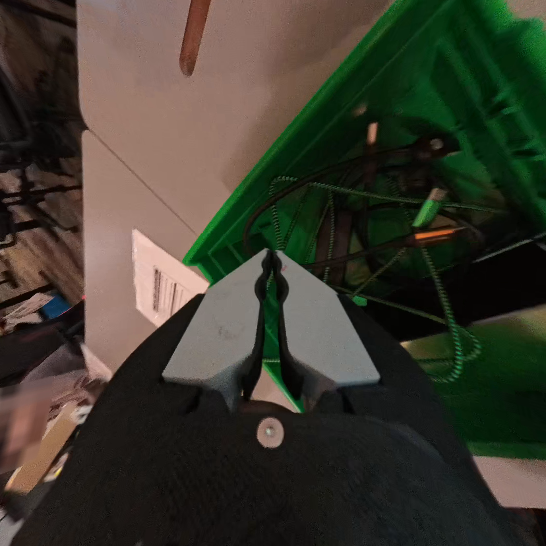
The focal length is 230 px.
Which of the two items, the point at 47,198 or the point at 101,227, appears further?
the point at 47,198

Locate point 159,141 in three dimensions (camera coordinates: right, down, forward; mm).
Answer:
(-142, -165, 287)

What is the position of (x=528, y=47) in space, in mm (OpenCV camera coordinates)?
(79, -69, 70)

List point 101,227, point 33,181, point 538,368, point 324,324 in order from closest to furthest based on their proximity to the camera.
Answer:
1. point 324,324
2. point 538,368
3. point 101,227
4. point 33,181

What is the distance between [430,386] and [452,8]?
0.140m

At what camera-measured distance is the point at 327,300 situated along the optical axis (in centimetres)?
9.2

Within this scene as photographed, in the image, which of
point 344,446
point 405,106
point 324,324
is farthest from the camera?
point 405,106

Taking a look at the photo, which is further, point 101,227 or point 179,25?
point 101,227

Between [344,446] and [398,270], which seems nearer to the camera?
[344,446]

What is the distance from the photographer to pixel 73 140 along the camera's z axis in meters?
1.547

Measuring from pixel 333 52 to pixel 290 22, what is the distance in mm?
42

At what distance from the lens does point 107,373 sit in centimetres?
89.5

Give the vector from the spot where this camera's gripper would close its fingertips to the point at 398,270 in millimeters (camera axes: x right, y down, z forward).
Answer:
(116, 12, 58)

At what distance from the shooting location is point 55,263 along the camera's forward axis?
290.9cm

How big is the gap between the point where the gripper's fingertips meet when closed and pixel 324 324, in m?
0.081

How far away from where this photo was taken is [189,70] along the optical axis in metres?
0.229

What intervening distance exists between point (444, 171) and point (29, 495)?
25.840 feet

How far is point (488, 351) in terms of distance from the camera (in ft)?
0.673

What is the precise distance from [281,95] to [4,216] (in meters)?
2.611

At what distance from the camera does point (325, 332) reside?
0.078m

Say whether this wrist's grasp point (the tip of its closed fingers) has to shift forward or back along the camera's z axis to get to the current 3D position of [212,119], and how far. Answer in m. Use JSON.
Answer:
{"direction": "forward", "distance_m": 0.088}

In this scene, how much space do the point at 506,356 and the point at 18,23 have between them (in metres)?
2.678

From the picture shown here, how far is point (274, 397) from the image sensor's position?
40.9 centimetres

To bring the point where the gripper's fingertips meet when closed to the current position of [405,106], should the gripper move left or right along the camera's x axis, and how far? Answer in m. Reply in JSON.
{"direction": "right", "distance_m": 0.094}

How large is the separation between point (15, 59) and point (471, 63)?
2.738m

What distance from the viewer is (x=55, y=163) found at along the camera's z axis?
1.856 meters

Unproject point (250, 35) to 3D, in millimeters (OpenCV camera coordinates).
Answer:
(-19, -198, 191)
